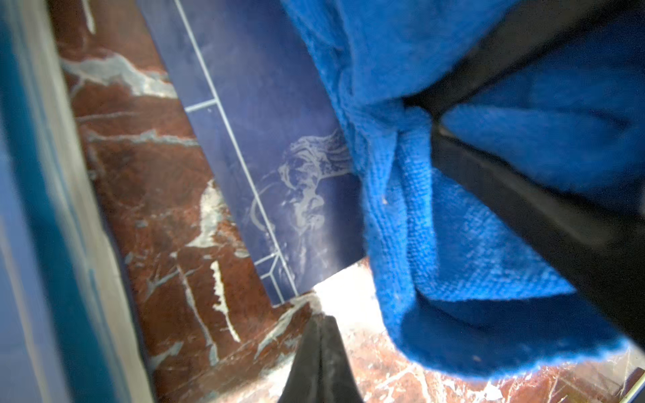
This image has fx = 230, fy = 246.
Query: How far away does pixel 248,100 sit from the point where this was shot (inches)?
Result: 3 inches
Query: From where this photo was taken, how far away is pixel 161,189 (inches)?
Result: 3 inches
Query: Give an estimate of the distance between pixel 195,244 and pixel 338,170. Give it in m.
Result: 0.06 meters
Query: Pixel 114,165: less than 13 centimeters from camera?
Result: Yes
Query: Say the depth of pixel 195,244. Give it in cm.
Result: 8 centimeters
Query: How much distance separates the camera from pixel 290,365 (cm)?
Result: 10 centimeters
